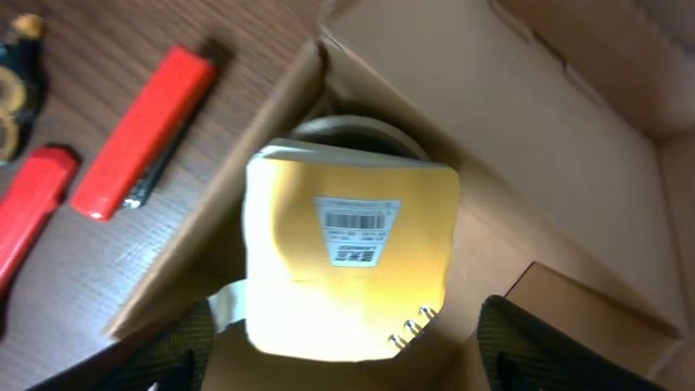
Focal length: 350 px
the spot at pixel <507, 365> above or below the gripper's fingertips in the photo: below
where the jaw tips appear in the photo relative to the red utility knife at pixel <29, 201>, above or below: below
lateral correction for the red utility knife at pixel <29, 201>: left
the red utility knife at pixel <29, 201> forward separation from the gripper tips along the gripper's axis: 4.4 in
